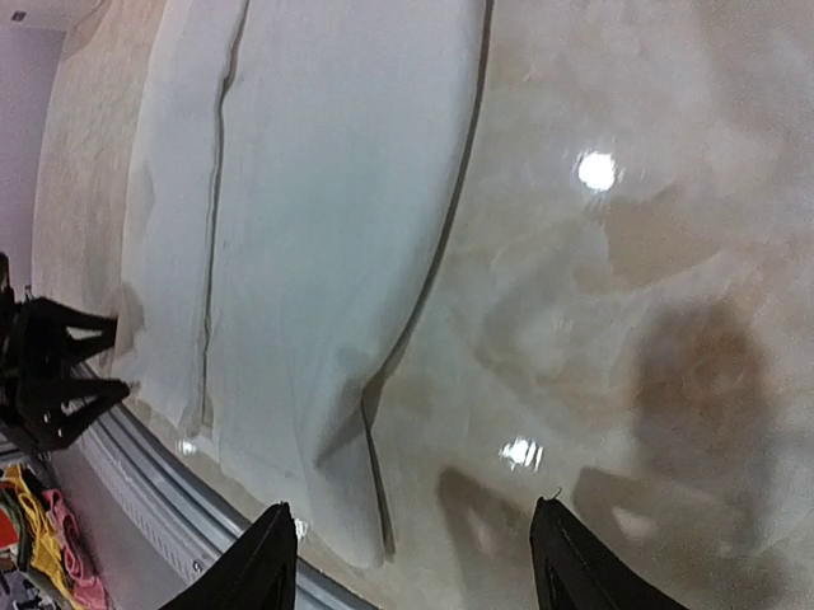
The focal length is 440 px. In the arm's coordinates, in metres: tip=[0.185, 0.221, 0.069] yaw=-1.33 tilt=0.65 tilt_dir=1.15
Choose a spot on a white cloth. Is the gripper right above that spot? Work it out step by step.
White cloth: pixel (349, 101)
Spot straight below the gripper: (498, 447)
Offset right in the picture ≈ -0.059 m
Offset up in the picture ≈ 0.131 m
Picture right, in the arm's axes = (cos(yaw), sin(yaw)) = (cos(-1.33), sin(-1.33)) = (0.238, -0.971)
Picture up, in the arm's axes = (-sin(yaw), cos(yaw)) = (0.971, 0.238)
Move = offset right · picture right + offset up · picture up = -0.059 · (0.238, -0.971) + 0.131 · (0.971, 0.238) = (0.113, 0.088) m
New position = tip + move = (0.185, 0.221) + (0.113, 0.088) = (0.298, 0.309) m
Length of the move = √(0.113² + 0.088²) = 0.143 m
Lined up (within 0.02 m)? 0.143 ≥ 0.02, so no
